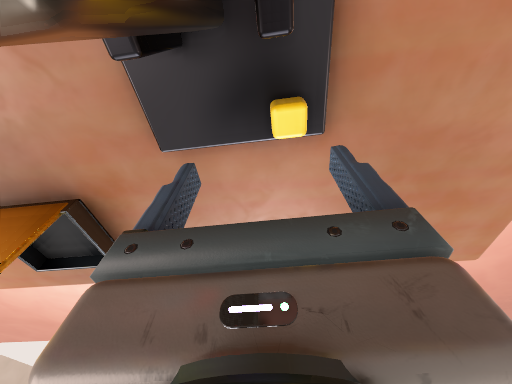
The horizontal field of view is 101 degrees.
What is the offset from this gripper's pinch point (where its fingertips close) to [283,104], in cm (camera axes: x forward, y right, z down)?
(-0.3, 1.6, -4.6)

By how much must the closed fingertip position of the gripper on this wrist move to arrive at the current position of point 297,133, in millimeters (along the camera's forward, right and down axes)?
(7, 28, -27)

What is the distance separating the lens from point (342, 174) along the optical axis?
133 mm

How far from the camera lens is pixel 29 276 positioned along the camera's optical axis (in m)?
0.384

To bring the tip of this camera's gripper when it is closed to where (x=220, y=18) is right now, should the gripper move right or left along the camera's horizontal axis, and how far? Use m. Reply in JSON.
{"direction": "left", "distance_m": 0.021}

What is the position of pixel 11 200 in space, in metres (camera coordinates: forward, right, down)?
(0.272, -0.313, 0.011)

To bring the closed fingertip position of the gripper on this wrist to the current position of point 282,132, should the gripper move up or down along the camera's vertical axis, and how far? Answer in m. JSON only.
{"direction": "up", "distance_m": 0.028}

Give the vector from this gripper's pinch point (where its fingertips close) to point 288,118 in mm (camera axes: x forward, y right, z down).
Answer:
(0, 20, -37)

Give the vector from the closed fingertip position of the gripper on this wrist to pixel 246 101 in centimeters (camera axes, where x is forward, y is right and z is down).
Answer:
(1.5, -1.3, -5.6)

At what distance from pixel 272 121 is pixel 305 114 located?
0.084ft

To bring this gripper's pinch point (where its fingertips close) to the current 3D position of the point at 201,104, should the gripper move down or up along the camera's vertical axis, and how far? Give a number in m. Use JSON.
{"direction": "up", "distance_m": 0.054}

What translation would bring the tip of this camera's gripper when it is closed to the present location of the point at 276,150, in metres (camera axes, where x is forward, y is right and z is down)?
(0.063, 0.017, -0.024)

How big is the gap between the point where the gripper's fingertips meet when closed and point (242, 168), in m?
0.080

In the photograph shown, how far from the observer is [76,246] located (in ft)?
1.054

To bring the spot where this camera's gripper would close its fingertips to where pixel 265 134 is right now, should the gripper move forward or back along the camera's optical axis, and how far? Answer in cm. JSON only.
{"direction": "forward", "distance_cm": 3.3}

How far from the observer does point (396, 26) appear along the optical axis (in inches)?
6.34

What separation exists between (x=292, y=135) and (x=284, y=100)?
0.027 meters

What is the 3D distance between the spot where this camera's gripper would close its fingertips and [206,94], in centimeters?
7.7

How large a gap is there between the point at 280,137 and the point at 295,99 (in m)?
0.030

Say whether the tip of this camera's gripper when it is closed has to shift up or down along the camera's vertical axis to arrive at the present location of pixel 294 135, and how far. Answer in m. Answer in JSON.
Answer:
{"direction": "up", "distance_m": 0.026}
